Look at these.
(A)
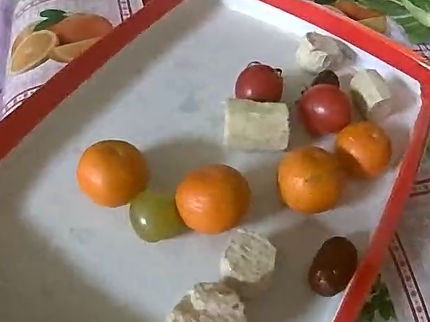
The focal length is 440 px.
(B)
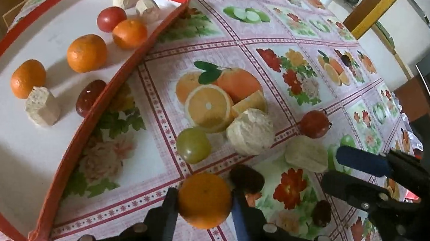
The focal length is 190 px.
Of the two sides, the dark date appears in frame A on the right.
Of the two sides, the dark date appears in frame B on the left.
